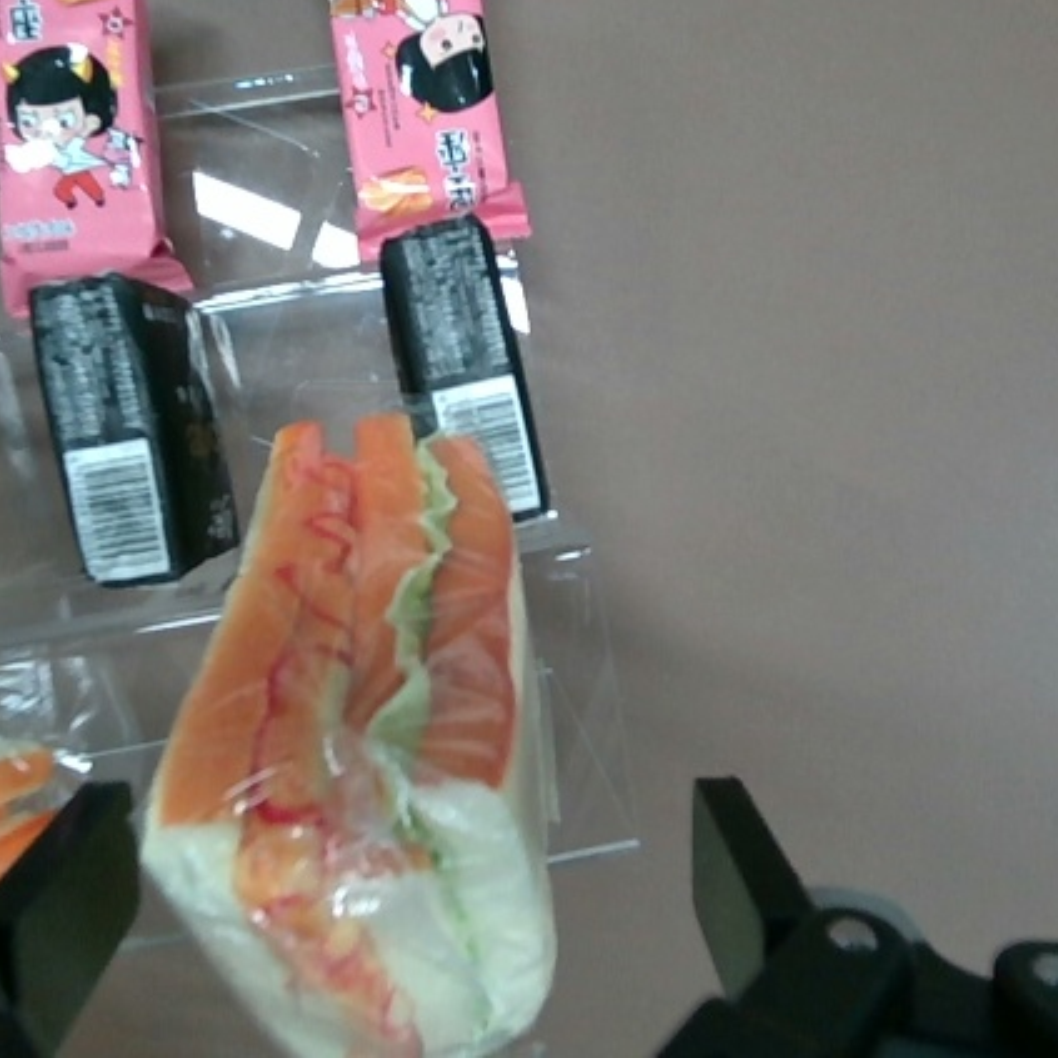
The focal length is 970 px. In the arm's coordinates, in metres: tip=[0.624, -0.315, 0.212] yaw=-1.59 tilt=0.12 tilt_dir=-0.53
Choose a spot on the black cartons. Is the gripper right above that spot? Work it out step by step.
Black cartons: pixel (128, 461)
Going straight down, the gripper lands at: (423, 790)
Error right in the image ≈ -0.068 m
Error up in the image ≈ 0.053 m
Image right, in the arm's axes = (cos(yaw), sin(yaw)) = (cos(-1.59), sin(-1.59)) = (-0.019, -1.000)
Image up, in the arm's axes = (-sin(yaw), cos(yaw)) = (1.000, -0.019)
Move = error right · image right + error up · image up = -0.068 · (-0.019, -1.000) + 0.053 · (1.000, -0.019) = (0.054, 0.067) m
Goal = tip + move = (0.624, -0.315) + (0.054, 0.067) = (0.678, -0.248) m
Length of the move = √(0.054² + 0.067²) = 0.086 m
Lined up (within 0.02 m)? 0.086 ≥ 0.02, so no
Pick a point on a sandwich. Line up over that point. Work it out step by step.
Sandwich: pixel (376, 734)
Going straight down, the gripper lands at: (423, 790)
Error right in the image ≈ -0.006 m
Error up in the image ≈ 0.018 m
Image right, in the arm's axes = (cos(yaw), sin(yaw)) = (cos(-1.59), sin(-1.59)) = (-0.019, -1.000)
Image up, in the arm's axes = (-sin(yaw), cos(yaw)) = (1.000, -0.019)
Move = error right · image right + error up · image up = -0.006 · (-0.019, -1.000) + 0.018 · (1.000, -0.019) = (0.018, 0.006) m
Goal = tip + move = (0.624, -0.315) + (0.018, 0.006) = (0.642, -0.309) m
Length of the move = √(0.018² + 0.006²) = 0.019 m
Lined up before moving (within 0.02 m)? 0.019 < 0.02, so yes
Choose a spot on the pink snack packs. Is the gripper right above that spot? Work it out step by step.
Pink snack packs: pixel (68, 96)
Going straight down, the gripper lands at: (423, 790)
Error right in the image ≈ -0.107 m
Error up in the image ≈ 0.164 m
Image right, in the arm's axes = (cos(yaw), sin(yaw)) = (cos(-1.59), sin(-1.59)) = (-0.019, -1.000)
Image up, in the arm's axes = (-sin(yaw), cos(yaw)) = (1.000, -0.019)
Move = error right · image right + error up · image up = -0.107 · (-0.019, -1.000) + 0.164 · (1.000, -0.019) = (0.166, 0.104) m
Goal = tip + move = (0.624, -0.315) + (0.166, 0.104) = (0.790, -0.211) m
Length of the move = √(0.166² + 0.104²) = 0.196 m
Lined up (within 0.02 m)? 0.196 ≥ 0.02, so no
